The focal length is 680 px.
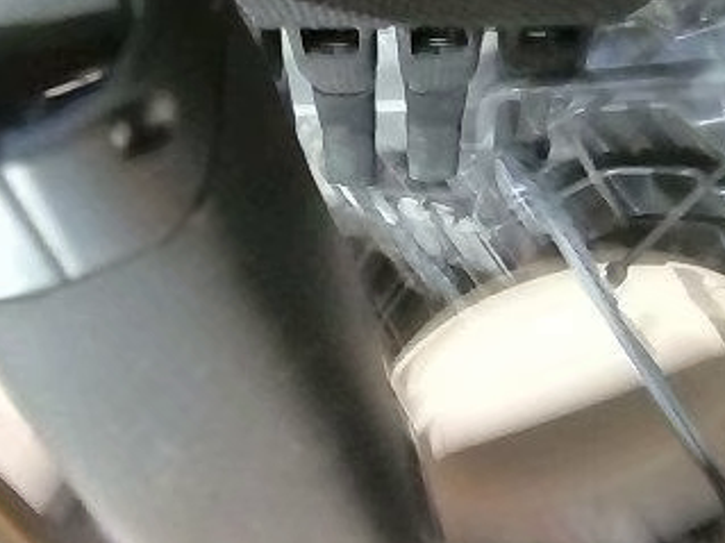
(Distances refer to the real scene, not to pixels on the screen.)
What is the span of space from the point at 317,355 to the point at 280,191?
0.053ft

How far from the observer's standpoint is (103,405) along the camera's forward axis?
0.06 meters

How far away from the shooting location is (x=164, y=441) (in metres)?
0.07

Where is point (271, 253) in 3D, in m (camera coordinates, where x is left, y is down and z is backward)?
(0.008, -0.002, -0.062)

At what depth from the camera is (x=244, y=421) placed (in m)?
0.07

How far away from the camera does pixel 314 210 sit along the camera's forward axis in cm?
6.9

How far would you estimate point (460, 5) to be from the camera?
7.1 centimetres

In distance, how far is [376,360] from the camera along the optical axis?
7.7 cm

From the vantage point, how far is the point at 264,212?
0.201 ft

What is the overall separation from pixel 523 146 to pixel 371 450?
0.730 ft

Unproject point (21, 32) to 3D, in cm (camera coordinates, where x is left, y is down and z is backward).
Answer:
(2.4, -1.7, -5.1)

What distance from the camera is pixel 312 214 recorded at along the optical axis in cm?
6.9

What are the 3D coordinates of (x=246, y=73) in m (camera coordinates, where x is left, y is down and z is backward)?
(0.010, -0.016, -0.058)

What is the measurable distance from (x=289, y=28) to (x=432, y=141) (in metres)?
0.07

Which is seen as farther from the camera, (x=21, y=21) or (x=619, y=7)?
(x=619, y=7)

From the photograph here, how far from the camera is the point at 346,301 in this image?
7.2cm

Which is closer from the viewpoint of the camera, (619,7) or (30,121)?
(30,121)

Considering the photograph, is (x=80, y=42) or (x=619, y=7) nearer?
(x=80, y=42)

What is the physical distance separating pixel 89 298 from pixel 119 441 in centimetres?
1.6
